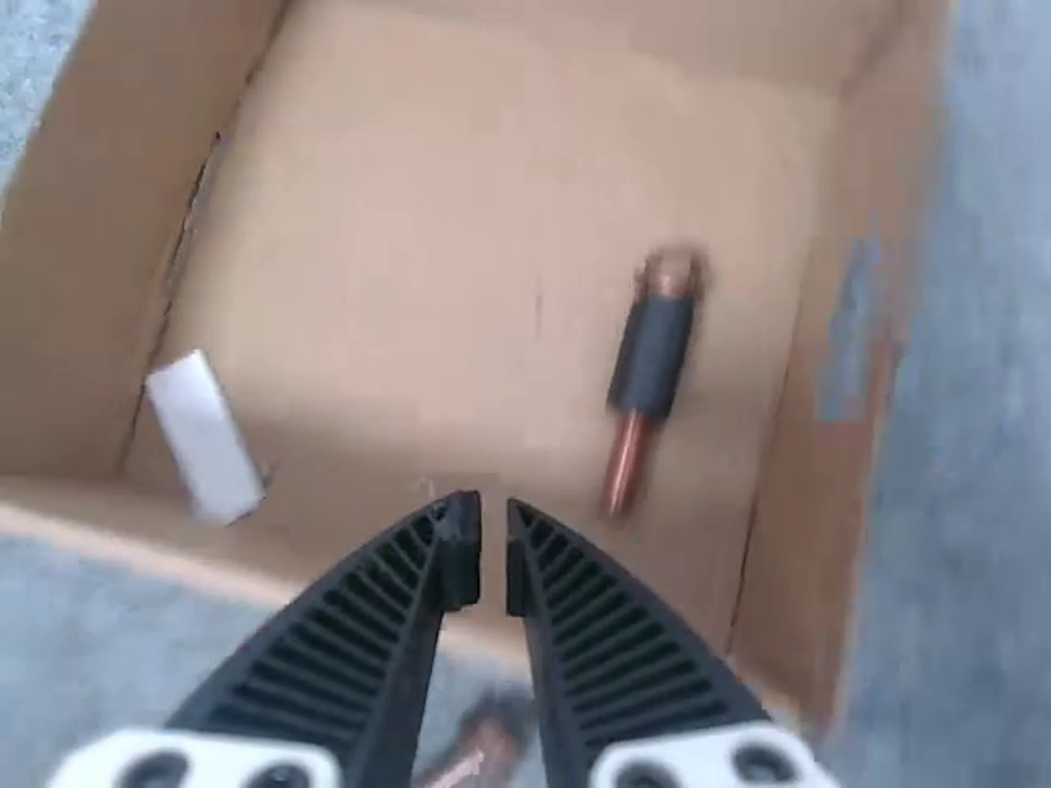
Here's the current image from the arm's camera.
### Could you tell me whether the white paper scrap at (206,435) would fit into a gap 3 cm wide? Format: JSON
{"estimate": true}

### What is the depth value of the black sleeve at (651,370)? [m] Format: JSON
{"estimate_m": 0.201}

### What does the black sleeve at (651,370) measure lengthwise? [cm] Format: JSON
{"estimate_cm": 3.3}

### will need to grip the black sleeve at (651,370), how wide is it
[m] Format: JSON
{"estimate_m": 0.018}

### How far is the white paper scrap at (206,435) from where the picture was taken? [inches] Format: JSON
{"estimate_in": 8.5}

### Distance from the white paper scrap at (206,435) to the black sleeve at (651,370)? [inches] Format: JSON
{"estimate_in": 5.1}

